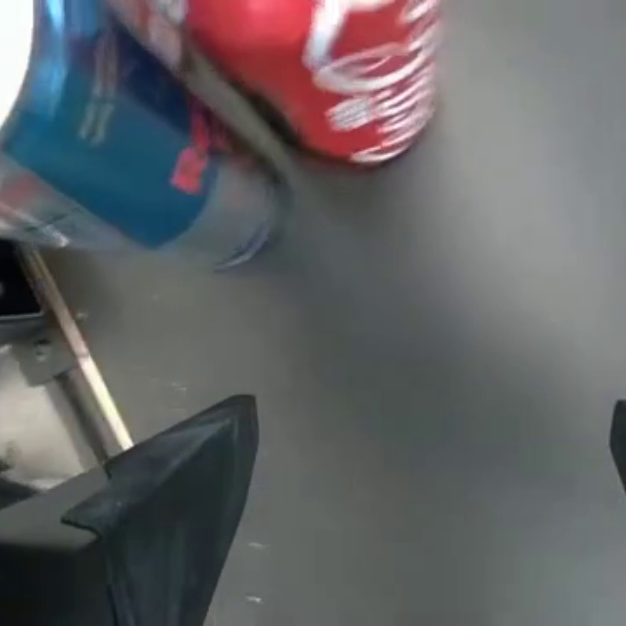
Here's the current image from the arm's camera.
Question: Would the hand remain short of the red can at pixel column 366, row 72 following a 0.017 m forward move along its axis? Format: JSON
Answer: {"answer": true}

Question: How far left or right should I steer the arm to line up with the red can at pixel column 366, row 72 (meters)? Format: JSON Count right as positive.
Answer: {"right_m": -0.014}

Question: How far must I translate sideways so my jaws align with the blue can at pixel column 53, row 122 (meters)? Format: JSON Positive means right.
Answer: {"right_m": -0.063}

